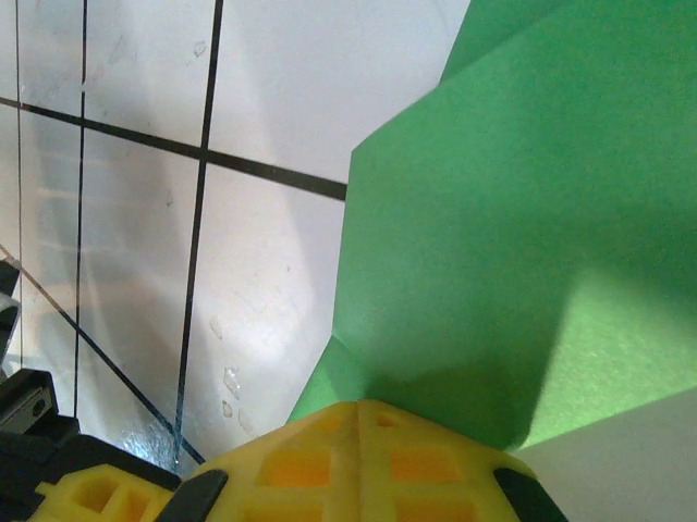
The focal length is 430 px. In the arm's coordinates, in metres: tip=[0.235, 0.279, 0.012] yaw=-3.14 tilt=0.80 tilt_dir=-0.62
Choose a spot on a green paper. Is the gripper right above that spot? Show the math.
Green paper: at (516, 305)
Where the gripper would land: (368, 418)
Offset right in the image: about 0.035 m
Offset up in the image: about 0.029 m
Image right, in the arm's axes = (cos(yaw), sin(yaw)) = (cos(-3.14), sin(-3.14)) = (-1.000, -0.002)
Image up, in the arm's axes = (-sin(yaw), cos(yaw)) = (0.002, -1.000)
Move = offset right * image right + offset up * image up = 0.035 * (-1.000, -0.002) + 0.029 * (0.002, -1.000) = (-0.035, -0.029) m
Goal = tip + move = (0.235, 0.279) + (-0.035, -0.029) = (0.200, 0.250) m
Distance to move = sqrt((-0.035)^2 + (-0.029)^2) = 0.045 m
Lined up (within 0.02 m)? 0.045 >= 0.02, so no
